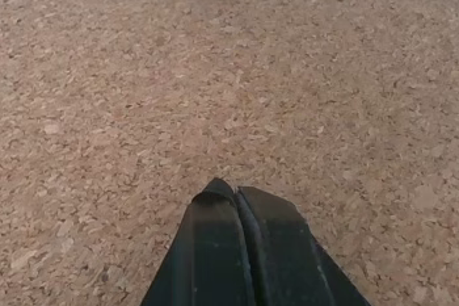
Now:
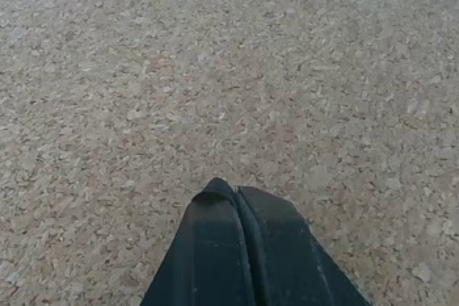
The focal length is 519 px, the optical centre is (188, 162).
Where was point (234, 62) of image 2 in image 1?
[328, 75]
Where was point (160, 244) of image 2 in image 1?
hidden
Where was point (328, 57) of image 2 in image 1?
[424, 75]
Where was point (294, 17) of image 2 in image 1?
[385, 33]
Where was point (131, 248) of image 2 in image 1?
hidden
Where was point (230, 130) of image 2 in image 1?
[330, 145]
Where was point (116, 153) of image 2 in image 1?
[216, 161]
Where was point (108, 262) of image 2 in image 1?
hidden
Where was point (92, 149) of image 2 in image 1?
[192, 156]
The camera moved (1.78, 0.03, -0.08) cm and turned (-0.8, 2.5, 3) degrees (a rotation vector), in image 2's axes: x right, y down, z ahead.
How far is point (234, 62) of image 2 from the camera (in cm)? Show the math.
Match in image 1: (328, 75)
Lens distortion: small
Without the rotation = (328, 75) rotated by (0.8, -2.5, -3) degrees = (299, 62)
Disparity in x = 299 - 234 = 65 px
Pixels from centre = 299 - 188 = 111 px
Depth = (focal length * move right - pixels from centre * move ahead) / disparity = (519 * 1.78 - 111 * (-0.08)) / 65 = (923.82 - (-8.88)) / 65 = 932.7 / 65 = 14.3 cm
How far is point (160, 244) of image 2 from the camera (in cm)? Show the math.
Match in image 1: hidden, so can't triangulate
Estimated depth: about 10.4 cm
